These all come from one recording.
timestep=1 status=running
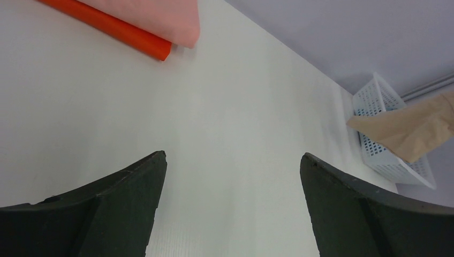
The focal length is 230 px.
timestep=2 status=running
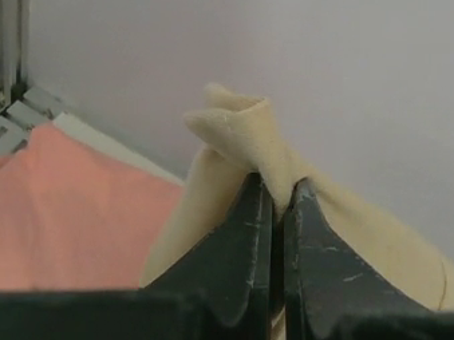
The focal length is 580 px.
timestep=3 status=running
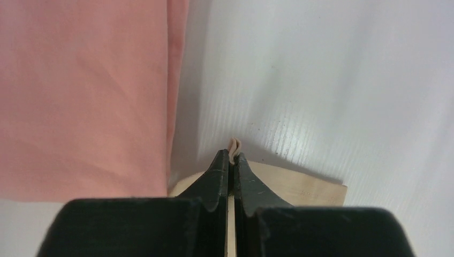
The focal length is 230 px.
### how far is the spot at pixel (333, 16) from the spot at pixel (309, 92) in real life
roughly 0.064m

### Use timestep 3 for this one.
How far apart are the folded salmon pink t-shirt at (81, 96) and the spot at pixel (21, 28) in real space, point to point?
roughly 0.045m

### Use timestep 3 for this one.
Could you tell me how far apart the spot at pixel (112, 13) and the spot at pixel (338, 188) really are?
roughly 0.229m

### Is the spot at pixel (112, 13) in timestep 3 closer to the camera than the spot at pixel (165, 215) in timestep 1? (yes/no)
yes

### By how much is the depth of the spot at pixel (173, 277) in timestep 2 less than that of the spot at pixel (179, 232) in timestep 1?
0.202m

